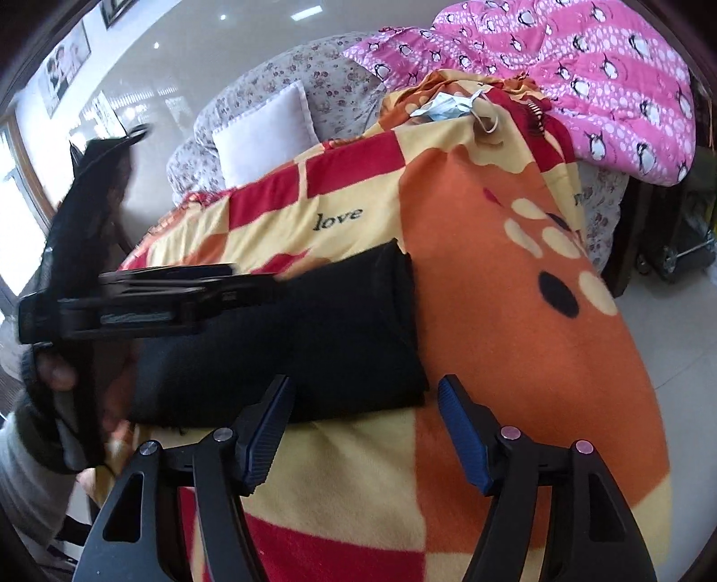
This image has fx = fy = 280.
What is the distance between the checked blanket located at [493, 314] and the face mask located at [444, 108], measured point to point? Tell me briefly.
~33.1 cm
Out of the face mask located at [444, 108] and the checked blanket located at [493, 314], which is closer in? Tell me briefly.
Pretty sure it's the checked blanket.
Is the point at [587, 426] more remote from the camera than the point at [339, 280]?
No
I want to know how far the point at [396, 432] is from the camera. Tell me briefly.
I'd estimate 11.9 cm.
